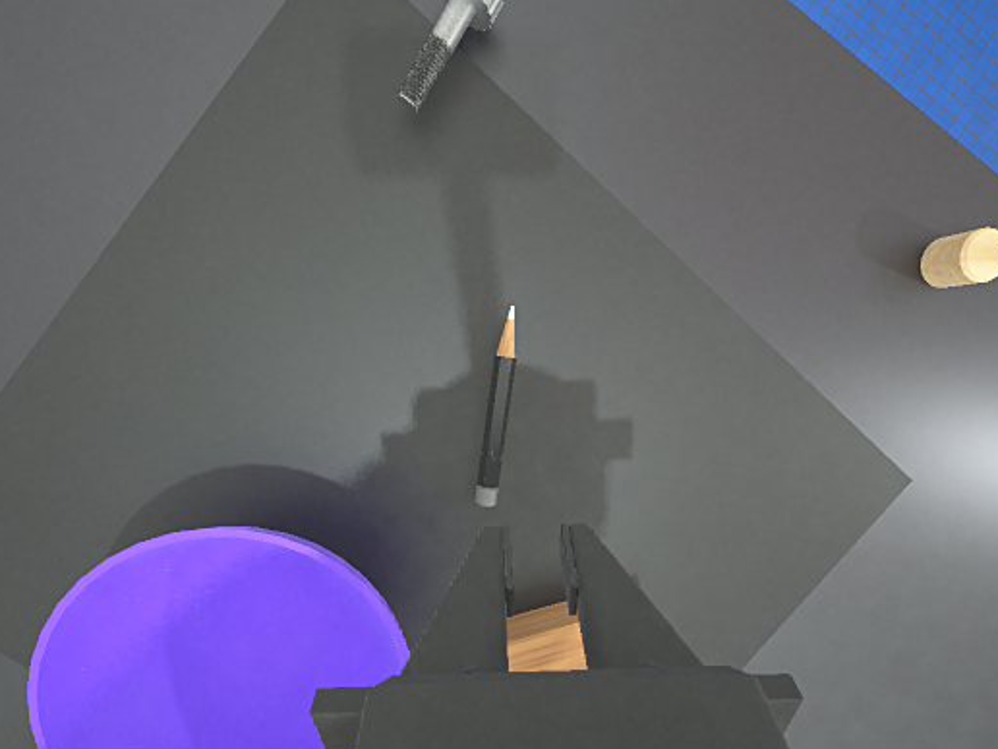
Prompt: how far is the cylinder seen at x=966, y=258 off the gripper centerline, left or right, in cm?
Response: Right 18.8 centimetres.

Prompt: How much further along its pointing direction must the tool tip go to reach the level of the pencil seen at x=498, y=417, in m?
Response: 0.079 metres.

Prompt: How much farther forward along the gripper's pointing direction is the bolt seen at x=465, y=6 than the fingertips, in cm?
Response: 13.4 centimetres.

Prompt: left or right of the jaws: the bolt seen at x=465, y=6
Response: Left.

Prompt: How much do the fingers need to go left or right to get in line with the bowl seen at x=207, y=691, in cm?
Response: Left 14.3 centimetres.

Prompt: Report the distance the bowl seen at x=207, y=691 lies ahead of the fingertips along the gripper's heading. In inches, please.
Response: 0.9 inches.

